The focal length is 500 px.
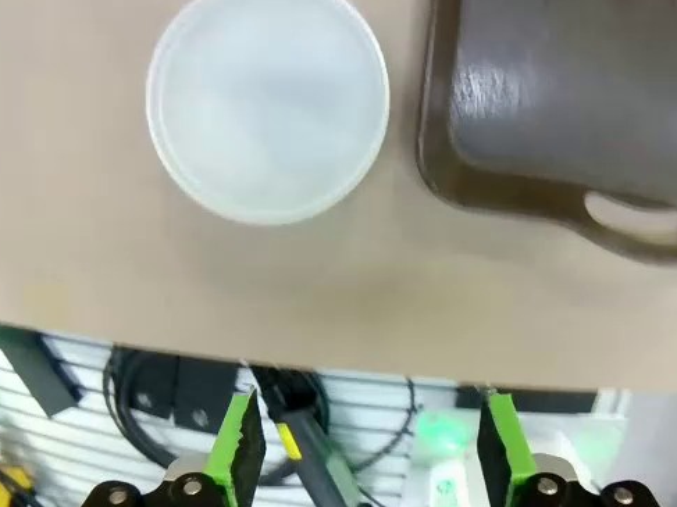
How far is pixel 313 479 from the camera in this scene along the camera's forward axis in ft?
1.528

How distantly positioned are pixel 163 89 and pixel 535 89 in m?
0.193

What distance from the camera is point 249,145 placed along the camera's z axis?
263mm

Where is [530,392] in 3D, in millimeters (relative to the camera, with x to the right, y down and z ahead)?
(188, 136, 459)

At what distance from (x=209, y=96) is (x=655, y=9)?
0.849 feet

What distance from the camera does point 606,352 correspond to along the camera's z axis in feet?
0.990

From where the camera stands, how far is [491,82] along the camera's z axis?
252 mm

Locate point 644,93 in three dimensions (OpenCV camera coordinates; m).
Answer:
(0.176, -0.095, 0.245)

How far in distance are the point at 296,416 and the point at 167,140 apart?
0.296m

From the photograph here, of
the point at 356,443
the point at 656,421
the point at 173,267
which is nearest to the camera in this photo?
the point at 173,267

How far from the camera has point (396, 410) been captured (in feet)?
1.617

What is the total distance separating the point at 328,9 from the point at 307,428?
36.1 centimetres

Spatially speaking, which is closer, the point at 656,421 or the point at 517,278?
the point at 517,278

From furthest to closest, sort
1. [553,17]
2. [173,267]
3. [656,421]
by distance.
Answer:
[656,421], [173,267], [553,17]

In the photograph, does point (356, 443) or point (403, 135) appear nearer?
point (403, 135)

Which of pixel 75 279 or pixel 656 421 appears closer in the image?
pixel 75 279

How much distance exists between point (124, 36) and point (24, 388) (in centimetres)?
45.9

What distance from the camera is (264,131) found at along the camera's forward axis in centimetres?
26.3

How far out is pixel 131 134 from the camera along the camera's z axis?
26.9 centimetres

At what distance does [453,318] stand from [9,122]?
1.011 ft

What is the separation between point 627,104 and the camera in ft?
0.815

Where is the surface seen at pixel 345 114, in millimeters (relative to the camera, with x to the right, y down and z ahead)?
(3, -72, 256)

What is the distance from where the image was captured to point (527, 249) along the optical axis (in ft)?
0.927
